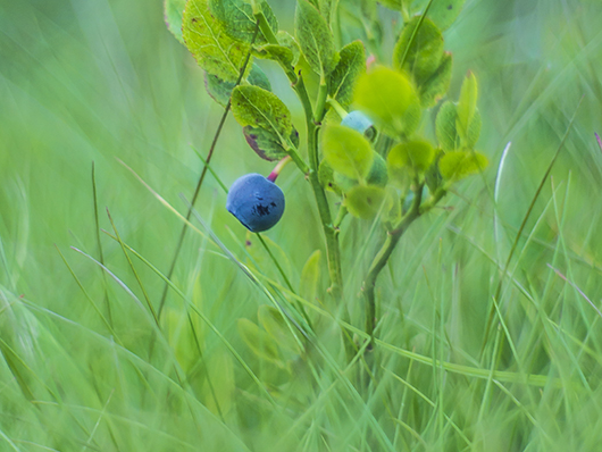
Question: Tell me the distance from the viewpoint to the ripe blue blueberry near (256, 202). [m]
Answer: 0.144

Question: From the camera, how far is the plant stem near (322, 194) (m)?
Answer: 0.147

